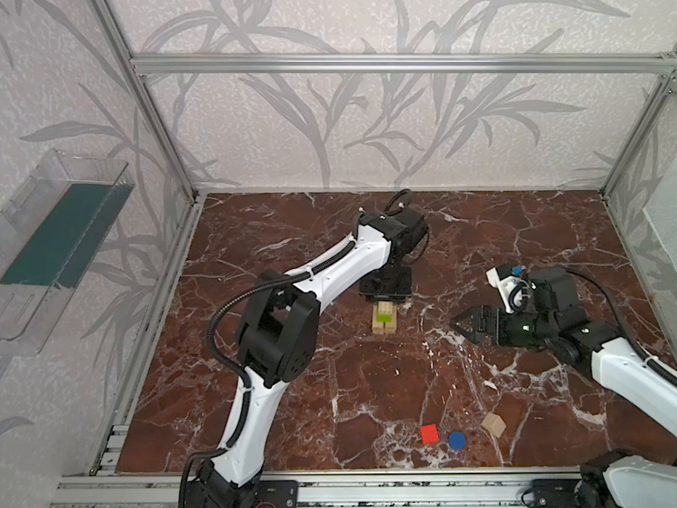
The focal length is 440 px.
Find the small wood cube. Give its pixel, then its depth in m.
(494, 424), 0.826 m
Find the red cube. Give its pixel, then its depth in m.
(428, 433), 0.826 m
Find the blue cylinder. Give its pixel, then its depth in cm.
(457, 439), 82.4 cm
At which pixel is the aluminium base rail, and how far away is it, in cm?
(398, 501), 76.5 cm
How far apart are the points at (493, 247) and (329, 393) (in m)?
0.537
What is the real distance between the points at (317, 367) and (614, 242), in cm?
81.1
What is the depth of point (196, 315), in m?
0.992
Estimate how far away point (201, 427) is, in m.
0.837
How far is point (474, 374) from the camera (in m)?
0.906
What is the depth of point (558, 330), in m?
0.665
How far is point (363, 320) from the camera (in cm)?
98.5
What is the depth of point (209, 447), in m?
0.819
